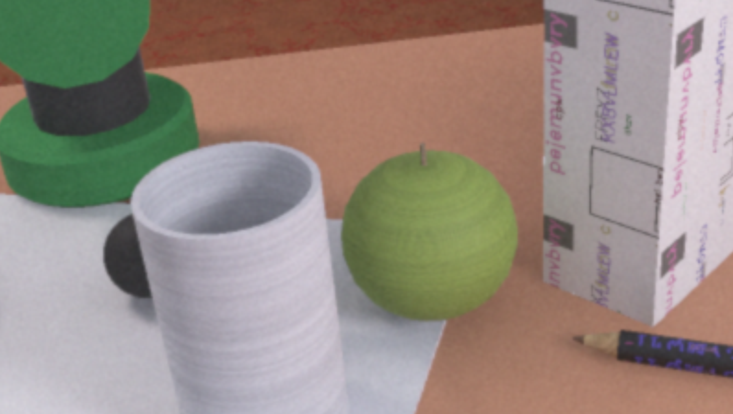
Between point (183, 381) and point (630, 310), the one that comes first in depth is point (183, 381).
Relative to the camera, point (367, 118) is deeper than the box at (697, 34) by 25.9 centimetres.
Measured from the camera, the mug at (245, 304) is 37.6 centimetres away.
